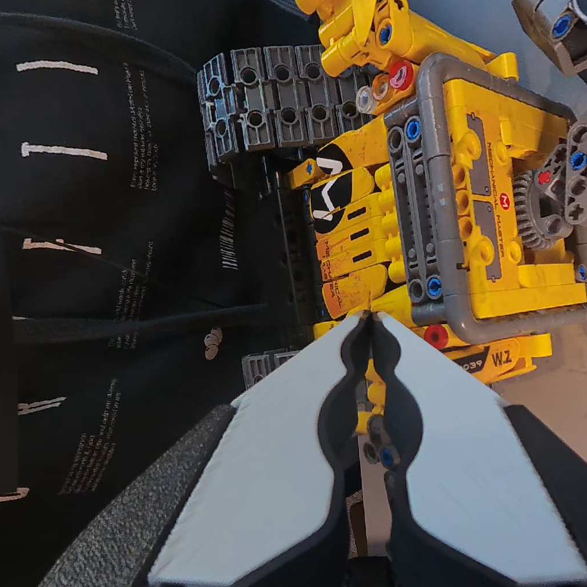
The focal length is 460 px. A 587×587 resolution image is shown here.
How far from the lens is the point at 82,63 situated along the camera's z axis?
26.0 centimetres

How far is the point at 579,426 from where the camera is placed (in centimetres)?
19.1

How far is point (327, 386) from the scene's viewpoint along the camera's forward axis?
9.8 centimetres

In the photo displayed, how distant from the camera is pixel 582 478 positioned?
67 mm

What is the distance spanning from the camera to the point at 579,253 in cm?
17.3

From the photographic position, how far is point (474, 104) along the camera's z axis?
0.473 feet

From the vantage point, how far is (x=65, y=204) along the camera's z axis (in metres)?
0.244

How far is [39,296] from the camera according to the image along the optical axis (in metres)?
0.236

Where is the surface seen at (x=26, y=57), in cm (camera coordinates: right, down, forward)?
(-11.4, -10.1, 25.3)

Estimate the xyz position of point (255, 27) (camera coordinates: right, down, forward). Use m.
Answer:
(-0.018, -0.164, 0.333)

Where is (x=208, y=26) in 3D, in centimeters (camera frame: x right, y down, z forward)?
(-4.3, -14.9, 30.8)

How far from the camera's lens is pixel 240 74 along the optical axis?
0.639ft
